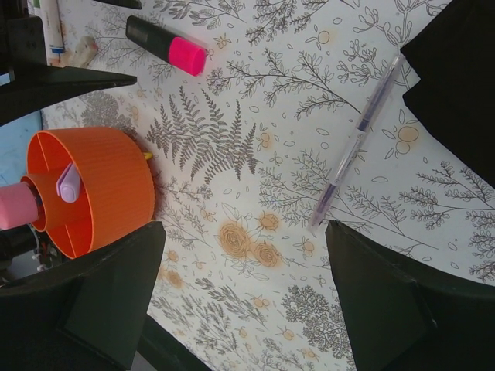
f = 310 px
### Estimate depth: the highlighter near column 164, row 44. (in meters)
I'd say 0.288 m.

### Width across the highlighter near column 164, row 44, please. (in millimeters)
26 mm

